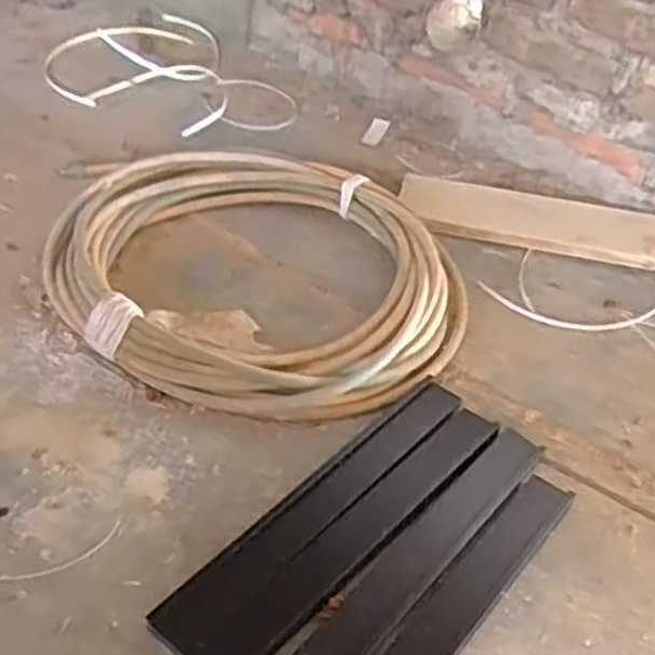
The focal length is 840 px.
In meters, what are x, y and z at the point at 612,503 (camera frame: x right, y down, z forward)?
(0.272, 0.169, 0.789)

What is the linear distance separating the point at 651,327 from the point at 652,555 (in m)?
0.322

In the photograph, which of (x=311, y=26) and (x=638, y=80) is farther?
(x=311, y=26)

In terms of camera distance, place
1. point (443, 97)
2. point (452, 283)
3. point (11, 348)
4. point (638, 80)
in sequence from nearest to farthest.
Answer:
point (11, 348)
point (452, 283)
point (638, 80)
point (443, 97)

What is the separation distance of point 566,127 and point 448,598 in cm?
71.3

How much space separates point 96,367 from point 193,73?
1.908 feet

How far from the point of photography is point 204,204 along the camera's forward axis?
3.457 ft

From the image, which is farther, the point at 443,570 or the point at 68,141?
the point at 68,141

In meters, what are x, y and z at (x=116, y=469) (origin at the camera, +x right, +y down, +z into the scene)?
(-0.197, 0.133, 0.775)

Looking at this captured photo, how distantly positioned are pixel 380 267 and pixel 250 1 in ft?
1.862

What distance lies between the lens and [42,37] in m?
1.299

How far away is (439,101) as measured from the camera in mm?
1239

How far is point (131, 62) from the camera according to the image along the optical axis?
127.7 cm

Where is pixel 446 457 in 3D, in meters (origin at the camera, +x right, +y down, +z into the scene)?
(0.114, 0.125, 0.796)

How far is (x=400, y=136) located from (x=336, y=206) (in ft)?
0.741

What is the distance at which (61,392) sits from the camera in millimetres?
832

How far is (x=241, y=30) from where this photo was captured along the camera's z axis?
1391 mm

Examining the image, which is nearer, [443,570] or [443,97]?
[443,570]

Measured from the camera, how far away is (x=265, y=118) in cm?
122.0

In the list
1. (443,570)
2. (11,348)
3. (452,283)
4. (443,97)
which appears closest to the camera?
(443,570)

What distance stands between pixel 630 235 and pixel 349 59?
0.509 m

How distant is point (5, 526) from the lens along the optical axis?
71.5 cm

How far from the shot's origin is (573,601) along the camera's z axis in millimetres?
704
